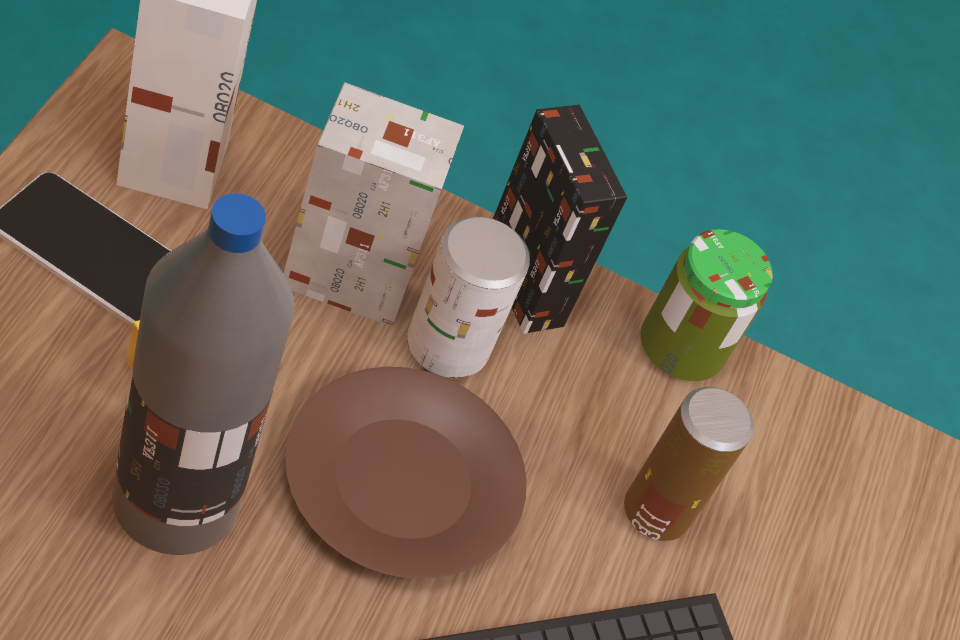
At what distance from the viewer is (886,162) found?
9.111ft

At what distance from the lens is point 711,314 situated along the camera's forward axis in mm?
1289

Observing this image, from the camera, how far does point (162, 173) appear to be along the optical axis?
1317mm

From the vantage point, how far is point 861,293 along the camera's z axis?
2.59m

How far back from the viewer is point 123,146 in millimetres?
1299

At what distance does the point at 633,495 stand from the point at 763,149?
156.0 centimetres

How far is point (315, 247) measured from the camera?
127.1cm

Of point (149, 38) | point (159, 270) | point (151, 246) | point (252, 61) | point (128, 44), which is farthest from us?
point (252, 61)

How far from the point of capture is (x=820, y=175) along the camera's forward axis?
271.9 centimetres

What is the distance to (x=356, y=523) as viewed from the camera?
1.20 metres

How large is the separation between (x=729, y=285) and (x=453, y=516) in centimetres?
27.0

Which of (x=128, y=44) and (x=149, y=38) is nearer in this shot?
(x=149, y=38)

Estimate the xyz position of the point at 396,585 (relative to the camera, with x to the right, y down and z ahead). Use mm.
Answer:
(-58, 184, 1188)

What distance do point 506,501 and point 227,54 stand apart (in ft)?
1.24

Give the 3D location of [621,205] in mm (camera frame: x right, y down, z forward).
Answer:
(103, -83, 1245)

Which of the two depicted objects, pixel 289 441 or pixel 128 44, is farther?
pixel 128 44

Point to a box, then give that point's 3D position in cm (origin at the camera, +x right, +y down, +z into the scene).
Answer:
[559, 213], at (5.9, -7.9, 126.0)

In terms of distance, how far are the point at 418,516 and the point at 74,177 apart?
385 mm
